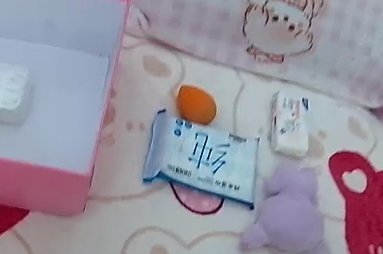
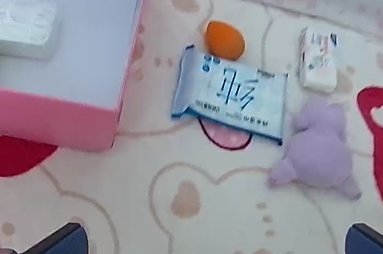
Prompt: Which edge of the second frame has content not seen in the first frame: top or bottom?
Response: Bottom

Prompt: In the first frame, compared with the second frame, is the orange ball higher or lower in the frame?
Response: Lower

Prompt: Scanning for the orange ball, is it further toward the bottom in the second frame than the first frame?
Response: No

